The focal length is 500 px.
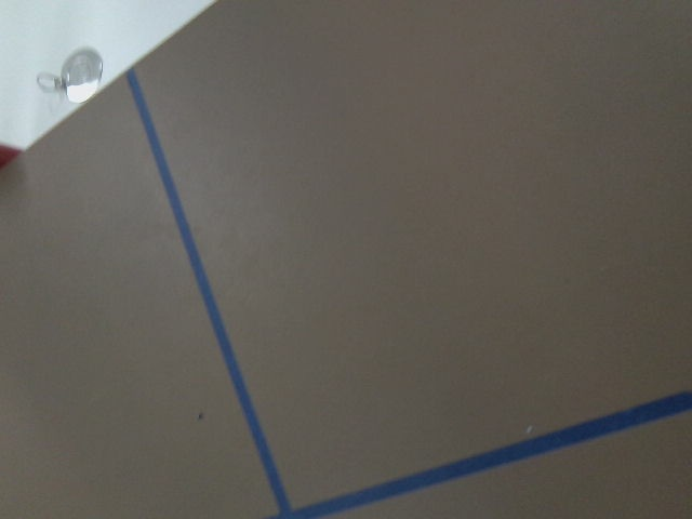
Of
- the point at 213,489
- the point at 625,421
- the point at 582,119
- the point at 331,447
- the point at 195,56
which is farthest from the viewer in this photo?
the point at 195,56

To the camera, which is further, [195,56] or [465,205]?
[195,56]

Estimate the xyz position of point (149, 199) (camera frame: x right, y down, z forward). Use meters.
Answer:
(-0.166, -0.052, 0.424)

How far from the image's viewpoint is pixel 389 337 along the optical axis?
326 mm

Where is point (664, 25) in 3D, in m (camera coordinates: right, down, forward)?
(0.178, -0.132, 0.278)

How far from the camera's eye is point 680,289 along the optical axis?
263 mm

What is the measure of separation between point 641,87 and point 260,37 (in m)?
0.270

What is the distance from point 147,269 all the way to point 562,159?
0.324 metres

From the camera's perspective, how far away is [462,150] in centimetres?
31.8

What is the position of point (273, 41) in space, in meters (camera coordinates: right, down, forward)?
(-0.056, -0.170, 0.387)

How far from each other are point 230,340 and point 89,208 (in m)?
0.196

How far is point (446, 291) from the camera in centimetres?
31.4

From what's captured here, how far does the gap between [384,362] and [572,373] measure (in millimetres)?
112

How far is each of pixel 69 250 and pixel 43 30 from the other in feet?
1.241

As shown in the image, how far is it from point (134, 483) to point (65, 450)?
0.084 m

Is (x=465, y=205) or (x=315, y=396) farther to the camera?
(x=315, y=396)

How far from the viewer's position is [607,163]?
28.3 cm

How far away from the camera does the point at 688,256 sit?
26.3cm

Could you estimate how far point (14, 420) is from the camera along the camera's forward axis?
469mm

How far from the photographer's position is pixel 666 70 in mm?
275

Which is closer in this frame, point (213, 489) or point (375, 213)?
point (375, 213)

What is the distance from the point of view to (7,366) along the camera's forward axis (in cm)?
47.9

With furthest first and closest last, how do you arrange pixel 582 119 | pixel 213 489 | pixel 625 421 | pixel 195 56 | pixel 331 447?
pixel 195 56 > pixel 213 489 > pixel 331 447 > pixel 582 119 > pixel 625 421
